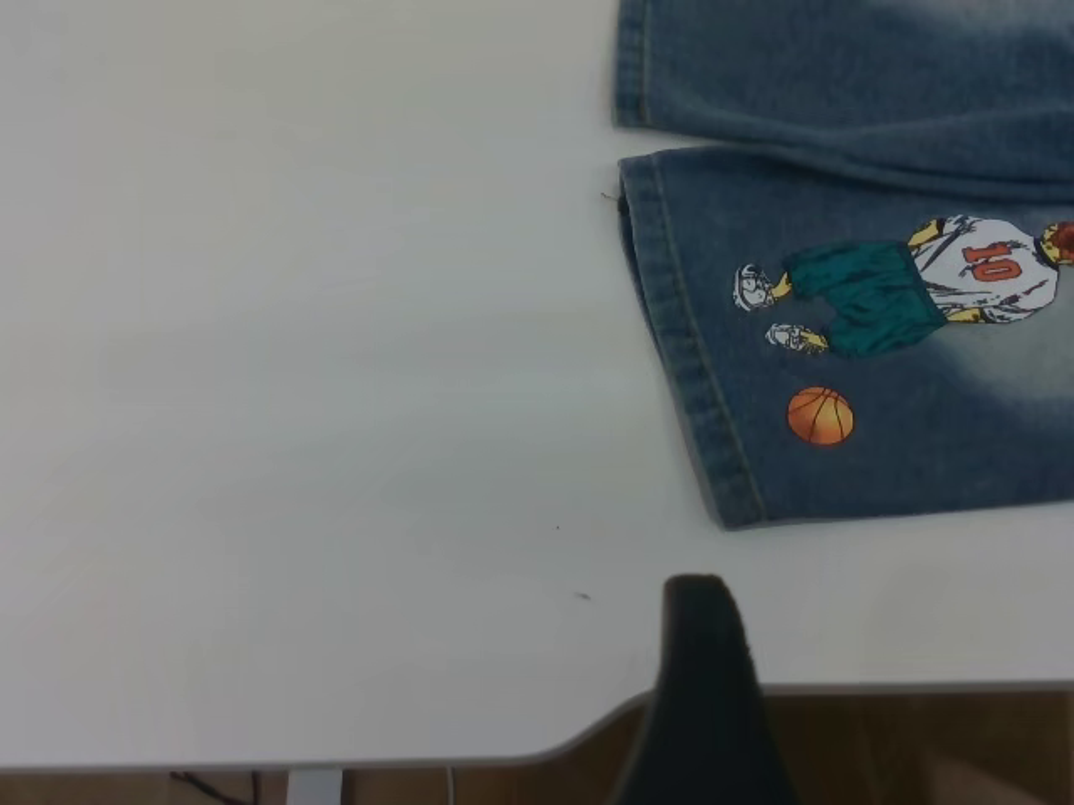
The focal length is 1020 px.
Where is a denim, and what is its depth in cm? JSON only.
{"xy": [870, 121], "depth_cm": 48.7}
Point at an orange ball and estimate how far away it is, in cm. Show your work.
Location: (818, 411)
Edges: (787, 416), (853, 416)
Size in the image = 853 - 787 = 66 px
Real size ≈ 2.6 cm
Depth = focal length × real size / size in the image = 1020 × 2.6 / 66 = 40.2 cm
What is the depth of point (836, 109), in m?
0.492
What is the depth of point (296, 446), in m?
0.415
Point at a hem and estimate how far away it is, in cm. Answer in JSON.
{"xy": [650, 247], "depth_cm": 46.1}
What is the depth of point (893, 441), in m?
0.414
